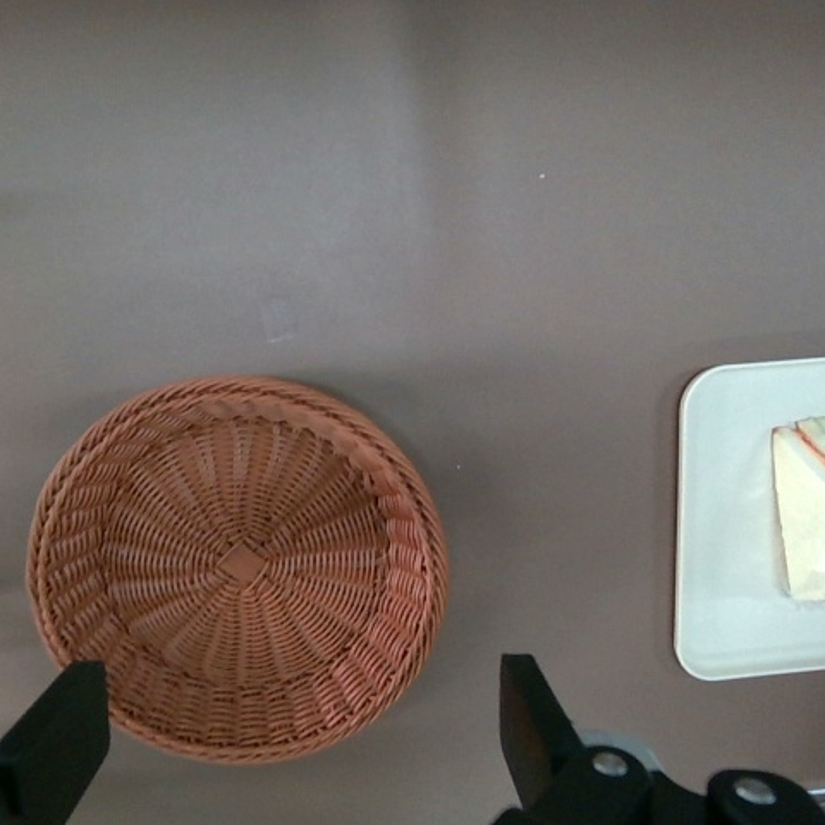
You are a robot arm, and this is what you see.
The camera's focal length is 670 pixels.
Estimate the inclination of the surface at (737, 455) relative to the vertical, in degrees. ~89°.
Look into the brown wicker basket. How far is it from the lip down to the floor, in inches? ~1.8 in.
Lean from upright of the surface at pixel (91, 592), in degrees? ~38°.
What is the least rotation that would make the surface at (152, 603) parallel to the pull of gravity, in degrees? ~89°.
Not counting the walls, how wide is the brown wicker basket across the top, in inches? ~10.8 in.
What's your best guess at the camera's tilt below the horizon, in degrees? ~77°.
